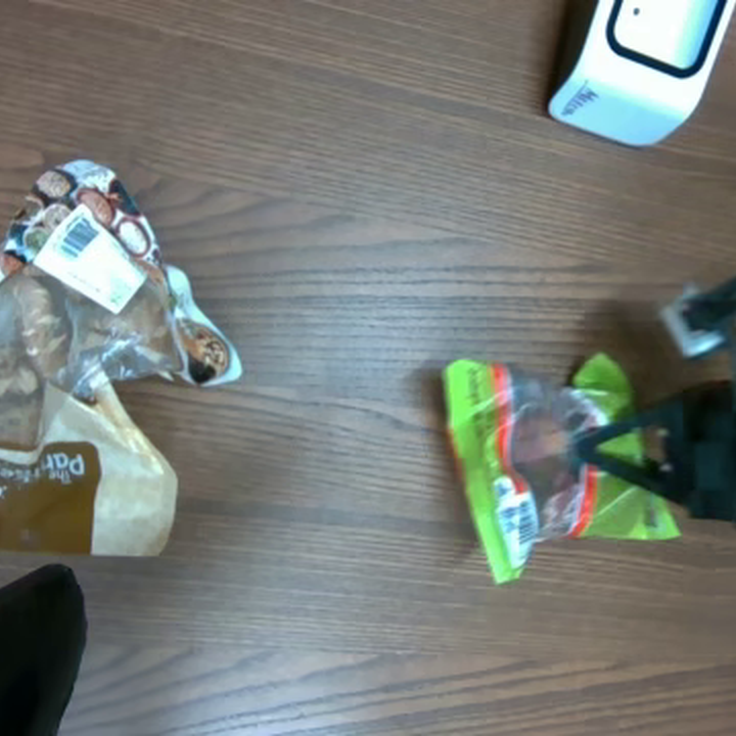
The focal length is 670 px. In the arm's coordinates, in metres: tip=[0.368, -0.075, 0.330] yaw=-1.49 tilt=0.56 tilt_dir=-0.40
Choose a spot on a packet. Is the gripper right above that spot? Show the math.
Packet: at (15, 463)
Where the gripper would land: (272, 441)
Error right in the image ~ -0.135 m
Error up in the image ~ -0.008 m
Image right, in the arm's axes = (cos(yaw), sin(yaw)) = (cos(-1.49), sin(-1.49)) = (0.081, -0.997)
Image up, in the arm's axes = (-sin(yaw), cos(yaw)) = (0.997, 0.081)
Move = error right * image right + error up * image up = -0.135 * (0.081, -0.997) + (-0.008) * (0.997, 0.081) = (-0.019, 0.134) m
Target = tip + move = (0.368, -0.075) + (-0.019, 0.134) = (0.349, 0.059) m
Length of the move = sqrt((-0.019)**2 + 0.134**2) = 0.135 m
Lined up (within 0.02 m)? 0.135 >= 0.02, so no
